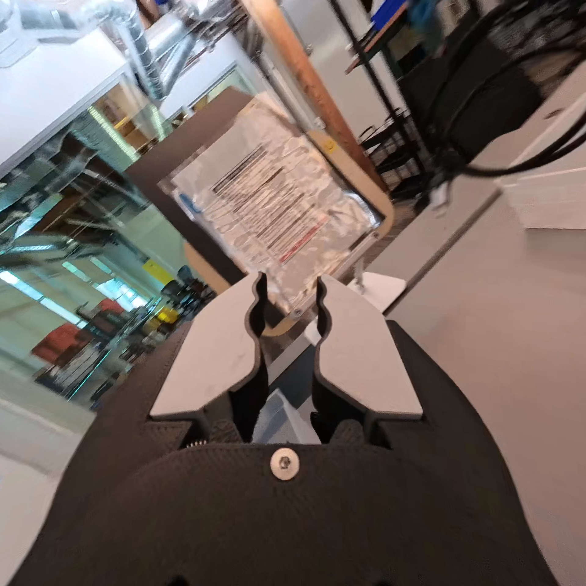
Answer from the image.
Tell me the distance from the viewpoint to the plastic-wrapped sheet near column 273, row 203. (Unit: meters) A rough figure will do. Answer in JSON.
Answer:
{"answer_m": 0.43}
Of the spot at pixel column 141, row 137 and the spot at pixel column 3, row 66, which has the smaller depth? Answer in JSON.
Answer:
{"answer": "spot at pixel column 3, row 66"}
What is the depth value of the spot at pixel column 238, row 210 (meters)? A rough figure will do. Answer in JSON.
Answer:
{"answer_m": 0.42}
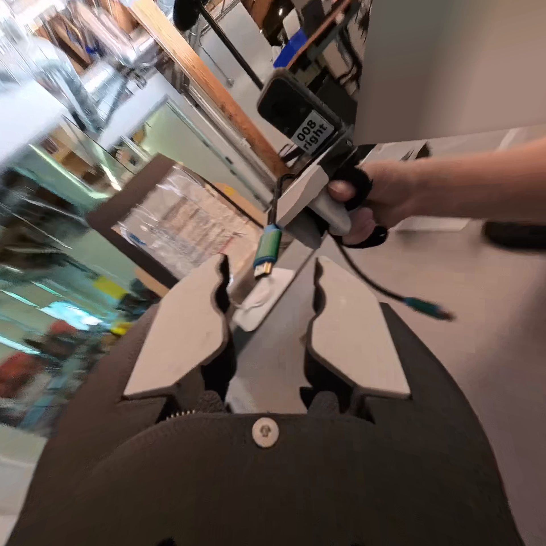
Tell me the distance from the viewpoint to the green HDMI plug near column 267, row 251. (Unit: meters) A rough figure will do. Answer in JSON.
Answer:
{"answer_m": 0.15}
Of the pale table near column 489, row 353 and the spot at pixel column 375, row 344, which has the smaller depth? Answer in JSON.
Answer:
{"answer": "spot at pixel column 375, row 344"}
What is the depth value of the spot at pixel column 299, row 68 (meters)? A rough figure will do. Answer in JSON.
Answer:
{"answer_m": 2.13}
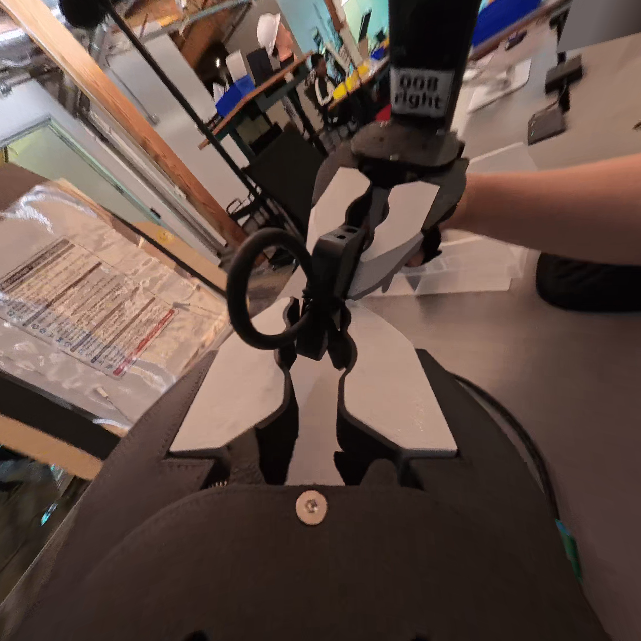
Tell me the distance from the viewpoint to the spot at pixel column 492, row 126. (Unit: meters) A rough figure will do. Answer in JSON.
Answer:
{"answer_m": 0.76}
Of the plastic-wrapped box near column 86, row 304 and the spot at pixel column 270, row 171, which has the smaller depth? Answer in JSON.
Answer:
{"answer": "plastic-wrapped box near column 86, row 304"}
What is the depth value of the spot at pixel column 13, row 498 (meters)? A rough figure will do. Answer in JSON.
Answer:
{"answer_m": 2.95}
